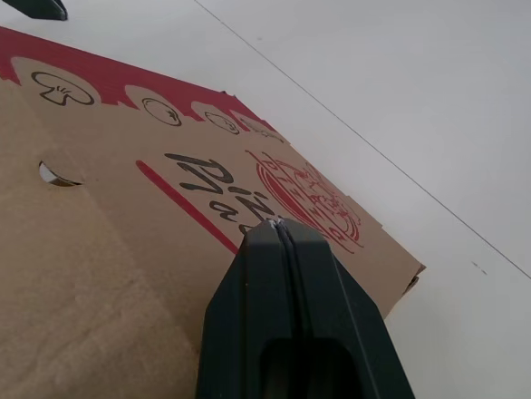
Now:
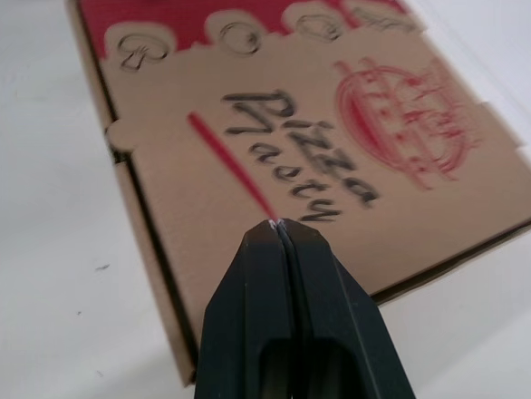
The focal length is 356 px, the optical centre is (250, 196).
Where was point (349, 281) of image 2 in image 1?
on the gripper
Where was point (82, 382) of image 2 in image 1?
out of view
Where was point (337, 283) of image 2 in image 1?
on the gripper
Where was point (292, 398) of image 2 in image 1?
on the gripper
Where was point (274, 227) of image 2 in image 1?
on the gripper
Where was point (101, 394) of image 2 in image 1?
out of view
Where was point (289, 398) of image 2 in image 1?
on the gripper
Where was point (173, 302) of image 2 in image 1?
on the gripper
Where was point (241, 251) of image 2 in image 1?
on the gripper
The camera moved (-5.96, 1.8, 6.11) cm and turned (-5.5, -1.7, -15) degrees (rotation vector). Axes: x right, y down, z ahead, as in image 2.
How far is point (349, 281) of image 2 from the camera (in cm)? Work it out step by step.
In image 1: it moves with the camera, so can't triangulate
Depth ≈ 7.1 cm
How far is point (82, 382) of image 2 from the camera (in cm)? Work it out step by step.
In image 1: out of view, so can't triangulate
Depth ≈ 15.9 cm
